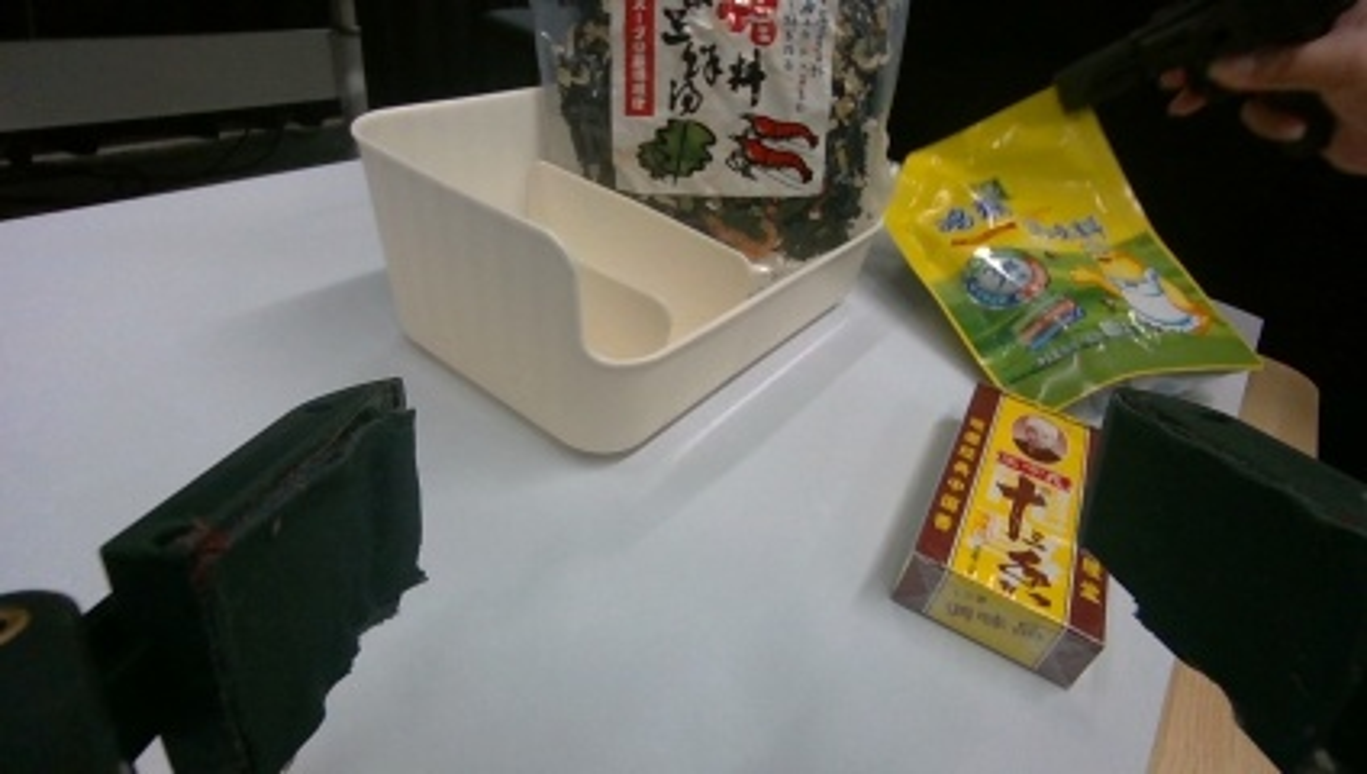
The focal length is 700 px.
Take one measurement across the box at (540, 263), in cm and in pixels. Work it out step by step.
Real size ≈ 17.3 cm
Edges: (371, 199), (769, 350)
Apparent size = √((769 - 371)² + (350 - 199)²) = 426 px
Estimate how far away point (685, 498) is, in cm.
25.7
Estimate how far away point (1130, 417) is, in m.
0.078
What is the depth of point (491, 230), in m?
0.219
